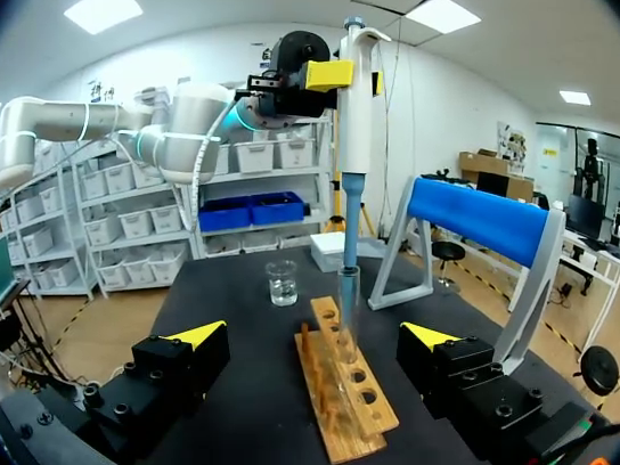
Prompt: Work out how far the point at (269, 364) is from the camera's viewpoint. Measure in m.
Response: 0.345 m

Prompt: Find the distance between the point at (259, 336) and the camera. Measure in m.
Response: 0.411 m

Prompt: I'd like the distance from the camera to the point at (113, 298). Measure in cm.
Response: 172.5 cm

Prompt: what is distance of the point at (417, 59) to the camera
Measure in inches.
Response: 90.3 in

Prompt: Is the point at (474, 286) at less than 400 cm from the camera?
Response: yes

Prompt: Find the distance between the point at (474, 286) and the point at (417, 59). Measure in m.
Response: 2.790 m

